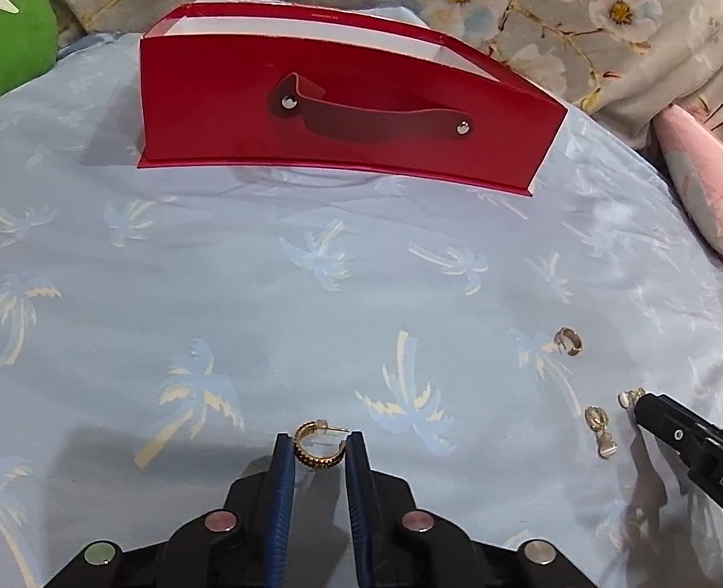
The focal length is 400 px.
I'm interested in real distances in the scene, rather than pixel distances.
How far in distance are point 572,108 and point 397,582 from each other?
29.50 inches

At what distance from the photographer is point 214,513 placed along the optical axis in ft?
0.234

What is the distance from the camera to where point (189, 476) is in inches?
4.50

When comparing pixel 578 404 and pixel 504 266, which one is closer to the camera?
pixel 578 404

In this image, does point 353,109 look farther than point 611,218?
No

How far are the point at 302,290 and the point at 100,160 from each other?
188mm

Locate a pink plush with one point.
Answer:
(722, 191)

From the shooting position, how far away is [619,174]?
54.6 centimetres

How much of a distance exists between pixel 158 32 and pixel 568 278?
0.350 m

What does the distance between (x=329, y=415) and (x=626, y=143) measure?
0.854 metres

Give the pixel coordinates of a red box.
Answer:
(345, 105)

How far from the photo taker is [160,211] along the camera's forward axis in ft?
0.670

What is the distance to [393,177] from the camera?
0.952ft

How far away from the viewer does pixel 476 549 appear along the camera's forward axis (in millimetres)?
67

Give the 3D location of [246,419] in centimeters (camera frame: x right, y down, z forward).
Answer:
(-4.1, 4.5, 13.5)

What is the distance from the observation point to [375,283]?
20.3 cm

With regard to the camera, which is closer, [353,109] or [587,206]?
[353,109]

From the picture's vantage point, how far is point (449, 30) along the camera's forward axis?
0.553 metres

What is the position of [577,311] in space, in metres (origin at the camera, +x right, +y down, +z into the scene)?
(0.143, 0.008, 0.237)

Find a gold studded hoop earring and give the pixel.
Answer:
(316, 444)
